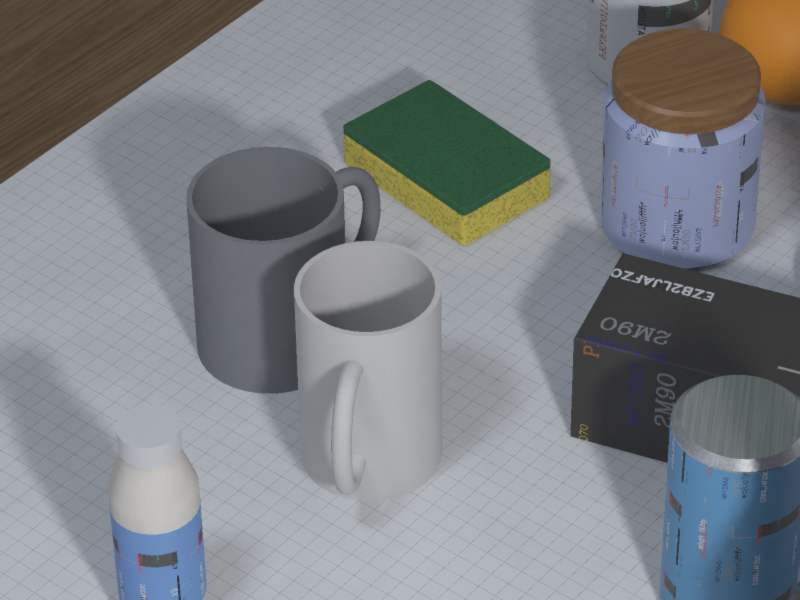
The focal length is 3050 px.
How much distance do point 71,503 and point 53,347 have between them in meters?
0.122

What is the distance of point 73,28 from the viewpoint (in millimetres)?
3422

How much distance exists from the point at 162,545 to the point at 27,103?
1934 millimetres

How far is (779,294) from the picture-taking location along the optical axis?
1561mm

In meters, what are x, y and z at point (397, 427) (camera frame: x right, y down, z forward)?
(-0.001, 0.064, 1.518)

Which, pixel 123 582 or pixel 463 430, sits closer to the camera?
pixel 123 582

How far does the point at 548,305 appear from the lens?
1.662 meters

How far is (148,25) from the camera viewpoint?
342.5 cm

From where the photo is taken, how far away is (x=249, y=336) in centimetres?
158.5

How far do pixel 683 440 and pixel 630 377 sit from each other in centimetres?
13.7

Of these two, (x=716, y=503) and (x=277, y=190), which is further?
(x=277, y=190)

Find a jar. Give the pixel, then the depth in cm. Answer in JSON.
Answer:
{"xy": [682, 148], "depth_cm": 162.2}

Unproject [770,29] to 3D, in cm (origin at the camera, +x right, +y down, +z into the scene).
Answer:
(21.3, -15.5, 174.8)

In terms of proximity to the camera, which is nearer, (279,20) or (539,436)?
(539,436)

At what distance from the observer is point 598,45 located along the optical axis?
5.902 feet

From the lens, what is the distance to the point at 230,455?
5.163 ft

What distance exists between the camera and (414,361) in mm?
1496

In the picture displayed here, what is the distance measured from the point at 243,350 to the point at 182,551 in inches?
7.05

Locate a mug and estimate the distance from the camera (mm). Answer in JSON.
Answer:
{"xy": [369, 376], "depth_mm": 1492}
